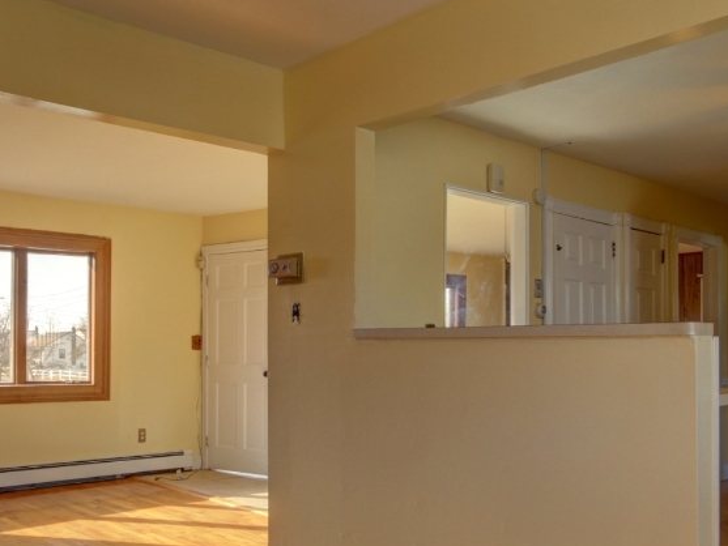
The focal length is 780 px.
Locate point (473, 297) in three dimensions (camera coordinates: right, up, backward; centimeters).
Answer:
(72, -17, -519)

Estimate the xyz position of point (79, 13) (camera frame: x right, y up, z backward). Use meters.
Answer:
(-1.11, 0.99, -3.06)

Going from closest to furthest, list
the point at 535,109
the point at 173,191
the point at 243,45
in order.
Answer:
the point at 243,45
the point at 535,109
the point at 173,191

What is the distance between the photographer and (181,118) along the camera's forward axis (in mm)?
3333

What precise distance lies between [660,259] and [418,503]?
3760 mm

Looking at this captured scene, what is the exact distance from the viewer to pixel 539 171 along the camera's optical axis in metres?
4.94

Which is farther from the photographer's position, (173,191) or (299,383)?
(173,191)

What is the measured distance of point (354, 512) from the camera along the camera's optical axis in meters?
3.23

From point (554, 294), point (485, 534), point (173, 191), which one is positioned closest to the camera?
point (485, 534)

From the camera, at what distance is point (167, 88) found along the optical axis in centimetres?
331

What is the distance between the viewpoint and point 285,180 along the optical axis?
12.2ft

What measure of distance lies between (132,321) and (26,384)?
1.07 m

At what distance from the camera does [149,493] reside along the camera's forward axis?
19.5 feet

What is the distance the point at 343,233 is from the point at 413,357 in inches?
25.8

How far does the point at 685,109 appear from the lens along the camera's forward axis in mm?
4198

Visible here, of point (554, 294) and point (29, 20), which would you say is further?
point (554, 294)

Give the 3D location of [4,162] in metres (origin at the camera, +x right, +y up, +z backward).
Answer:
(-2.40, 0.72, -5.14)

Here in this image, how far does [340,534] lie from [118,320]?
4.09 meters

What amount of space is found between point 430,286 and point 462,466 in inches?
55.1

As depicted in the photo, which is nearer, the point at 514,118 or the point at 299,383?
the point at 299,383

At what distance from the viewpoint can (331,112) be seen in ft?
11.5

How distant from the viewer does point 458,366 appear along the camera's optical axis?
293 cm

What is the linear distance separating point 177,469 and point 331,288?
4.16m
